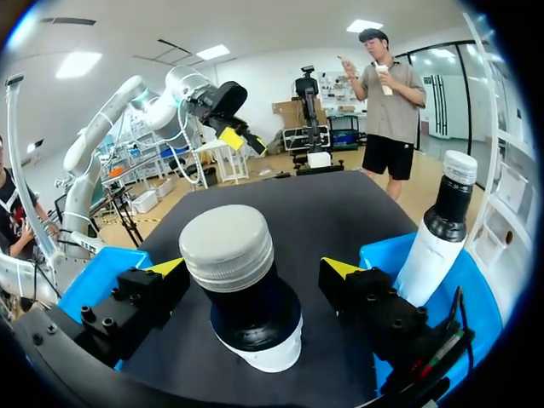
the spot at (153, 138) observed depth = 3807 millimeters
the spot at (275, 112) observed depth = 3732 millimeters
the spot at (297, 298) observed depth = 110 millimeters
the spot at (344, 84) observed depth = 3429 millimeters
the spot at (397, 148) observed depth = 932 millimeters
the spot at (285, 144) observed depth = 3593 millimeters
